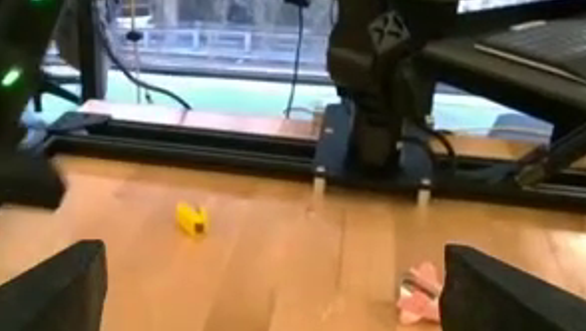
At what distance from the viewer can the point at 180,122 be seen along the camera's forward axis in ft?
2.644

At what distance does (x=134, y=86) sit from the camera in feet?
9.708

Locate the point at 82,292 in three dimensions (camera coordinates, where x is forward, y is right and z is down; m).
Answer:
(0.088, -0.030, 0.018)

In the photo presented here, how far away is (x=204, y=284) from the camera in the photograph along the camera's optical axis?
536mm

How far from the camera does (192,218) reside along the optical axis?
60.2cm

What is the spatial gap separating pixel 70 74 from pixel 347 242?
2.621 metres

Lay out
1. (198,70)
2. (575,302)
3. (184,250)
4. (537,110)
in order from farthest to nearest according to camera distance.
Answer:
(198,70), (537,110), (184,250), (575,302)

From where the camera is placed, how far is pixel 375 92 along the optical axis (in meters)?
0.658

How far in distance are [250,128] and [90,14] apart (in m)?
1.705

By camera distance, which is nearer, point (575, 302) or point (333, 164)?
point (575, 302)

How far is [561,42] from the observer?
940 mm

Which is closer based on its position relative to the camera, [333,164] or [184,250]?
[184,250]

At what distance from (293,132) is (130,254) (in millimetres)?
291

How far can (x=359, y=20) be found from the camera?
62.4cm

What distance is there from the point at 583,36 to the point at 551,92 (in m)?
0.190

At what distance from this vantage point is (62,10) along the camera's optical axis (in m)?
0.399

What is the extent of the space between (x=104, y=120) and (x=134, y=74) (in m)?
2.469

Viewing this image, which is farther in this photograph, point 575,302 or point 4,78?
point 4,78

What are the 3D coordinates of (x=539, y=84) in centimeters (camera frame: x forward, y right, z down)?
(85.6, 30.5, -10.2)

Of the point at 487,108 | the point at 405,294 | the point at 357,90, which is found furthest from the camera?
the point at 487,108

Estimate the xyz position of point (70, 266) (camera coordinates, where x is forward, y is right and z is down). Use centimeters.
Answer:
(9.0, -3.2, 1.5)

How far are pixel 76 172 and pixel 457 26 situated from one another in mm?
640

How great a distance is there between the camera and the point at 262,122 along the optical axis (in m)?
0.818
